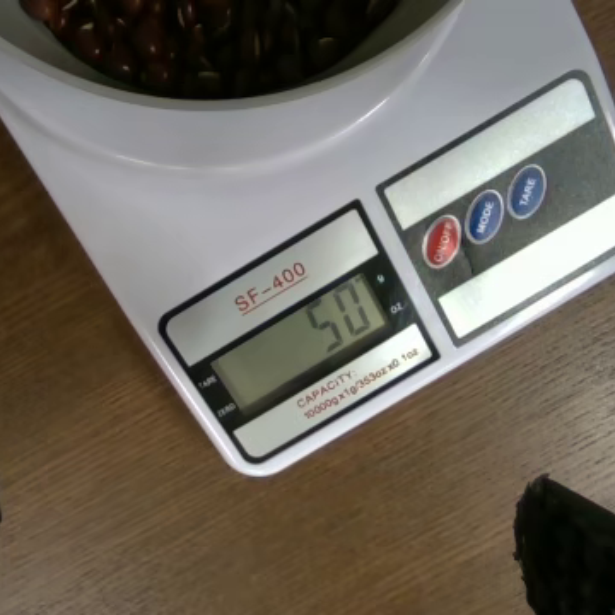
The TCP must translate sideways to align with the scale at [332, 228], by 2 cm right.
From the viewpoint of this photo, the scale is 16 cm away.
Seen from the hand camera, aiming at the scale calls for a shift up.
